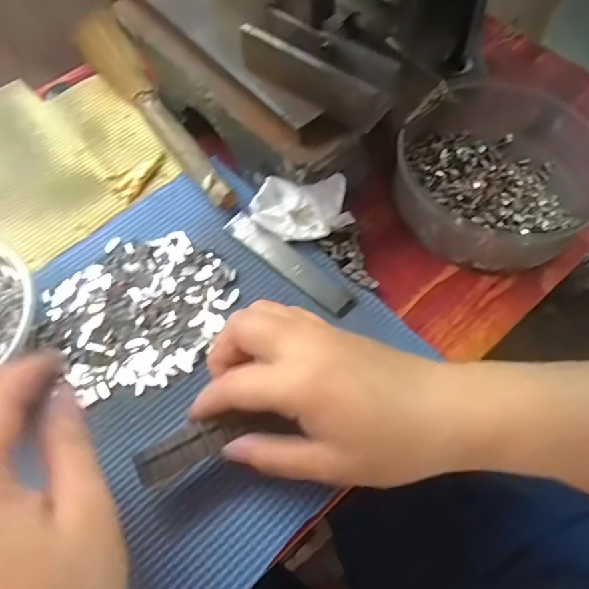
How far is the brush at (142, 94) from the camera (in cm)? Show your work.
Edges: (89, 13), (223, 209)
Physical size parallel to the image plane ≈ 18.0 cm
Size in the image = sqrt((223 - 89)^2 + (209 - 13)^2) = 237 px
Focal length ≈ 530 px
Depth = focal length * physical size / size in the image = 530 * 18.0 / 237 = 40.3 cm
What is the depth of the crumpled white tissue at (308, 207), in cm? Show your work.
Edges: (250, 216), (350, 212)
Physical size parallel to the image plane ≈ 6.5 cm
Size in the image = sqrt((350 - 250)^2 + (216 - 212)^2) = 100 px
Depth = focal length * physical size / size in the image = 530 * 6.5 / 100 = 34.5 cm
